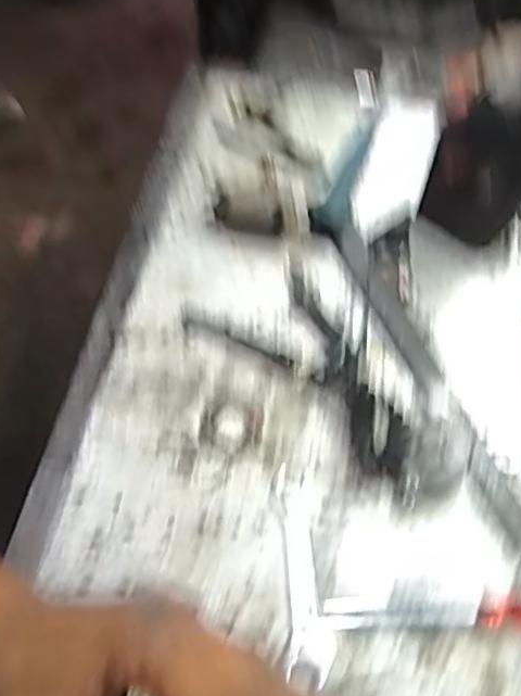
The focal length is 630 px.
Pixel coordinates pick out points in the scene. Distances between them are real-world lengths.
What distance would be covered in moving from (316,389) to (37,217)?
1550mm

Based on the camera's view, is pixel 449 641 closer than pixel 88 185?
Yes

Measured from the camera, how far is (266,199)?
69.5cm

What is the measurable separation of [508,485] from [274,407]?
232 millimetres

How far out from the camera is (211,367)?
624 mm

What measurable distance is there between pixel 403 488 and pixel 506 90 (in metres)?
0.376

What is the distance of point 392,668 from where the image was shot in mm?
479

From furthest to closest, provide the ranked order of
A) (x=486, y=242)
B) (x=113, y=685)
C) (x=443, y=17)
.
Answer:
(x=443, y=17)
(x=486, y=242)
(x=113, y=685)

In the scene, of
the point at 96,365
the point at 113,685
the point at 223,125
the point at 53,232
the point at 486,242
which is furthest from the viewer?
the point at 53,232

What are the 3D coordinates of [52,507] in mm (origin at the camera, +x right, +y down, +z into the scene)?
(-177, 138, 547)

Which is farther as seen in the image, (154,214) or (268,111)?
(268,111)

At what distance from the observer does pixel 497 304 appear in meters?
0.673

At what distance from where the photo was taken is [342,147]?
2.534ft

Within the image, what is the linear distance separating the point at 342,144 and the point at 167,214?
22.5 cm

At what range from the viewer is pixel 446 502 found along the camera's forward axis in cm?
53.7

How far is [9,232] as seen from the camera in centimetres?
190.5

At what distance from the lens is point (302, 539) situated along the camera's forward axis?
0.534 metres

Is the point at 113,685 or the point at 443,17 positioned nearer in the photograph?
the point at 113,685

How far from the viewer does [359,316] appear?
2.117 feet

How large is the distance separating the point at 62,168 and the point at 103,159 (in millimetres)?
135

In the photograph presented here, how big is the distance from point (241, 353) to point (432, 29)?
0.586m

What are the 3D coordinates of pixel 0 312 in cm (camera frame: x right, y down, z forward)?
(-72.5, -9.4, 185.0)

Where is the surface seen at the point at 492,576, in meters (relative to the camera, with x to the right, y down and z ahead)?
(0.193, 0.190, 0.502)
